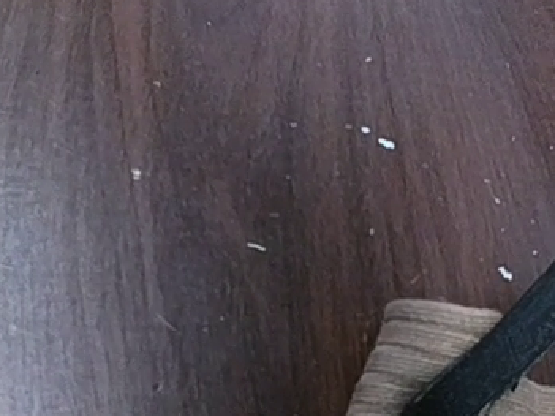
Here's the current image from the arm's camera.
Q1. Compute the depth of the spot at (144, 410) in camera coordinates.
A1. 10.3 centimetres

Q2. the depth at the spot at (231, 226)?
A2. 12.7 centimetres

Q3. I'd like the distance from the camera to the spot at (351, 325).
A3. 12.3 centimetres

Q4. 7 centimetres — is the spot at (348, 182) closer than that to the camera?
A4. Nope

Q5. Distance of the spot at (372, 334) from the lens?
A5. 12.3 centimetres

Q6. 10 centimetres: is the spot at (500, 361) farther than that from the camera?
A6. Nope

